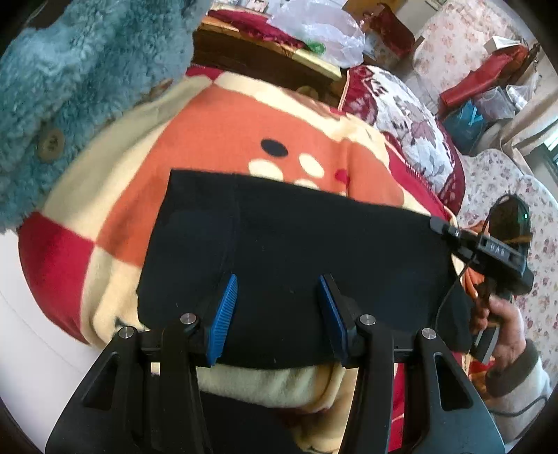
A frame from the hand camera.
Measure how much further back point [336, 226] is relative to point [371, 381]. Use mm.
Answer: 134mm
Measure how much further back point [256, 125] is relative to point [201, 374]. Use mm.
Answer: 122mm
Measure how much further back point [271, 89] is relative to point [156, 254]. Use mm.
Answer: 169mm
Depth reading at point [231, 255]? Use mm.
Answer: 144mm
